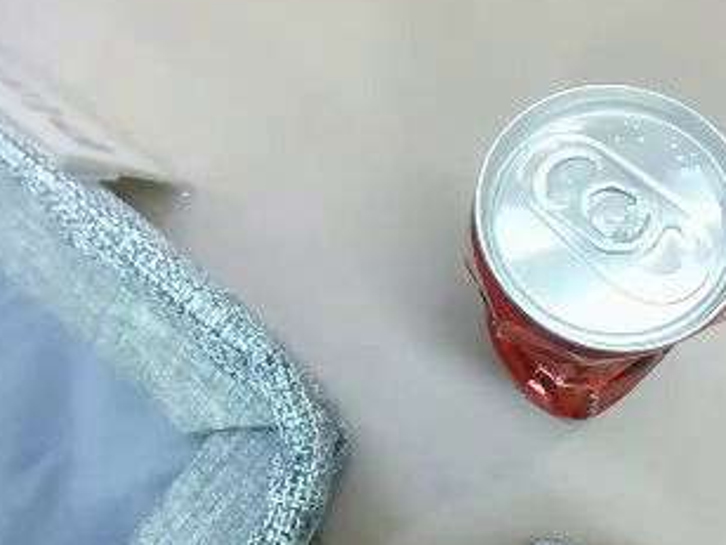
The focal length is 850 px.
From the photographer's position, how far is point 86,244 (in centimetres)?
17.5

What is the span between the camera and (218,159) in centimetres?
27.7

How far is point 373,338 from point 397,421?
0.03 m

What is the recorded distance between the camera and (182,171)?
0.904 ft

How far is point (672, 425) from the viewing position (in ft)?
0.85

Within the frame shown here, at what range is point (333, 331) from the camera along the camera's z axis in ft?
0.87

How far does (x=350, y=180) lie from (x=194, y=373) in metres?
0.09

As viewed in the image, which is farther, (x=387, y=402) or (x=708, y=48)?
(x=708, y=48)

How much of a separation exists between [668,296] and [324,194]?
0.15m

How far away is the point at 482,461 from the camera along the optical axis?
25.6 centimetres

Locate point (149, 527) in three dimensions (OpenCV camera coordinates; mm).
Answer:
(-65, 74, 240)

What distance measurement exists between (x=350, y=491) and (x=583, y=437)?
75 mm

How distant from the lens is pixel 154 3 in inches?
11.41

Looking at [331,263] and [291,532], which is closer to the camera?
[291,532]

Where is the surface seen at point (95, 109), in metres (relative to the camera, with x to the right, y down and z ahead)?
(-0.092, -0.056, 0.280)

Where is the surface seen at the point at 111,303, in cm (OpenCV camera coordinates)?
(-6.8, 0.7, 22.4)

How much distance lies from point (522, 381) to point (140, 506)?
0.398 feet

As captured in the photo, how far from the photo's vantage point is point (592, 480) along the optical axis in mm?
254

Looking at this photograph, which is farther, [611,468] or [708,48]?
[708,48]

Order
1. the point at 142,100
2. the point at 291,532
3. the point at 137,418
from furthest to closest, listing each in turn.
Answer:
the point at 142,100, the point at 137,418, the point at 291,532

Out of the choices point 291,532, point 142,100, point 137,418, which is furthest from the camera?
point 142,100

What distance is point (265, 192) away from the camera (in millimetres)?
274

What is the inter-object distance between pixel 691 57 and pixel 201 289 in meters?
0.21
